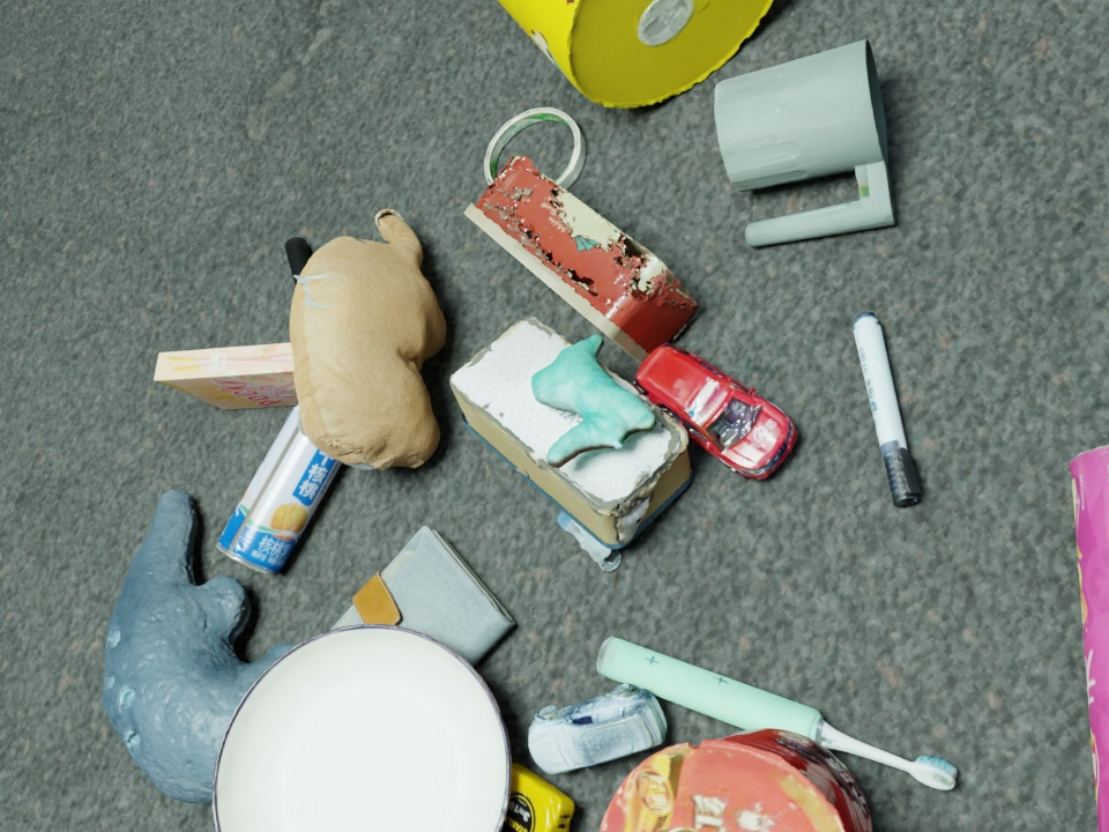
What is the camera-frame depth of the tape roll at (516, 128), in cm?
85.7
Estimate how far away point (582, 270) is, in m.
0.722
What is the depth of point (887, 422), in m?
0.664
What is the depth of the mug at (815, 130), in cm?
72.9
